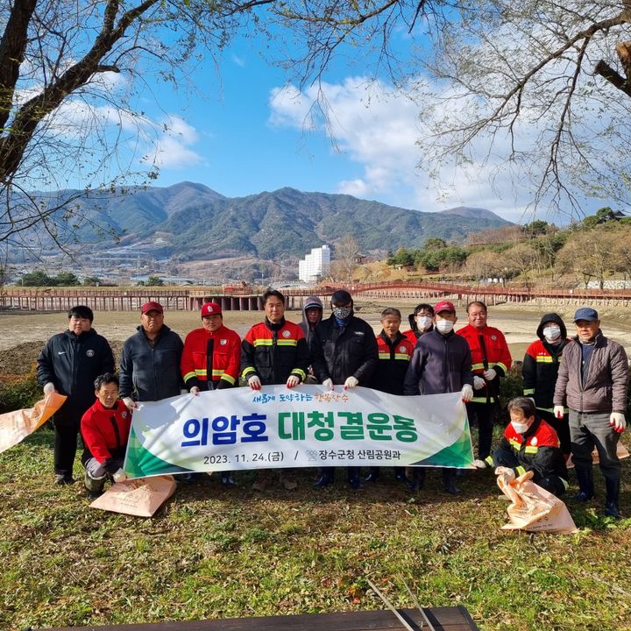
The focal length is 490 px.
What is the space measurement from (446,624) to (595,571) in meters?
2.37

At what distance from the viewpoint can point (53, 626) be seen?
3.16 m

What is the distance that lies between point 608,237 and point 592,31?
4927 centimetres

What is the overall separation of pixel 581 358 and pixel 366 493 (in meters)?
2.59

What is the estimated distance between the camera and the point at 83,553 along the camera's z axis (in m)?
3.98

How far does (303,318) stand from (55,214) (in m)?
3.33

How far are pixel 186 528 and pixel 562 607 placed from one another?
119 inches

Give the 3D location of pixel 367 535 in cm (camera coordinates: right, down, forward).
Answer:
(46, 192, 426)

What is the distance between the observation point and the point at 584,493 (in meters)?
5.10

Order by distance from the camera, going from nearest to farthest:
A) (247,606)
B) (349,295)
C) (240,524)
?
(247,606), (240,524), (349,295)

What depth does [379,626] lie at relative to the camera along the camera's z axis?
2152mm

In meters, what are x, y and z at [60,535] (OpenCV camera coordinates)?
(-2.21, 1.91, 4.21)

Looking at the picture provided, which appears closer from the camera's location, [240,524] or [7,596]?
[7,596]

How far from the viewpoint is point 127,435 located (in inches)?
203

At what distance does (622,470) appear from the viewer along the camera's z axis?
6121 millimetres

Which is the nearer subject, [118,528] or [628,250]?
[118,528]

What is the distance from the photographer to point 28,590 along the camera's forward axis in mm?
3502

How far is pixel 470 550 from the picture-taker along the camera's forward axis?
13.3 ft

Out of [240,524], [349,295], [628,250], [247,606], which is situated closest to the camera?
[247,606]

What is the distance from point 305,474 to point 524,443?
2371 mm

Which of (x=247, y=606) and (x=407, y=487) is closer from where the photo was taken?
(x=247, y=606)

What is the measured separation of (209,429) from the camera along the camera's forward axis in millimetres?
5035

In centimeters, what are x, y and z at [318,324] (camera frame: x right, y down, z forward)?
(3, 10, 545)
